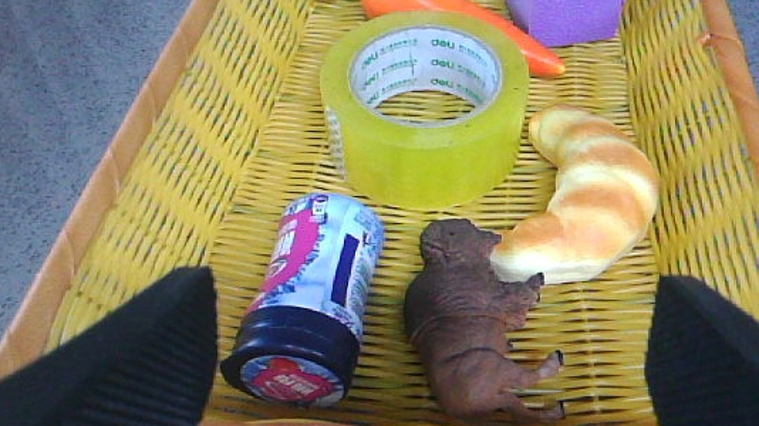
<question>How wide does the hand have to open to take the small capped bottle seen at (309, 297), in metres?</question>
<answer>about 0.04 m</answer>
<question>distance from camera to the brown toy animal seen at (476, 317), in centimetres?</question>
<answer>about 29 cm</answer>
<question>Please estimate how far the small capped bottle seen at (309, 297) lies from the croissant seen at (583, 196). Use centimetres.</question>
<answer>about 13 cm</answer>
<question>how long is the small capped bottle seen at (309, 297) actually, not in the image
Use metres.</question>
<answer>about 0.09 m</answer>
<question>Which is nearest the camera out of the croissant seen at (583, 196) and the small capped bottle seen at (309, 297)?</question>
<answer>the small capped bottle</answer>
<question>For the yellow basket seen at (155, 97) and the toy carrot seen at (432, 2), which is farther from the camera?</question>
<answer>the toy carrot</answer>
